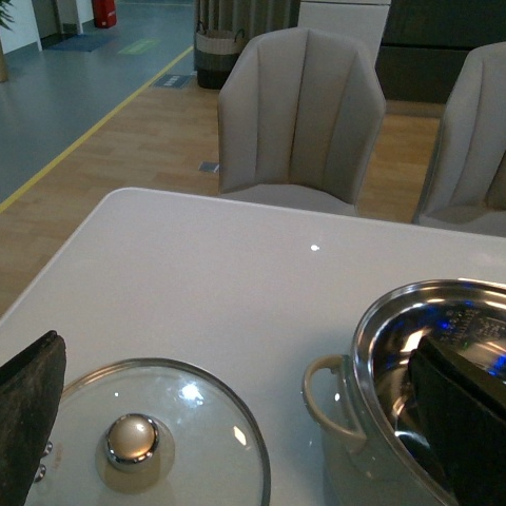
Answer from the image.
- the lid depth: 0.346 m
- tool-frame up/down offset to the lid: 0.231 m down
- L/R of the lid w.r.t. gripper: Left
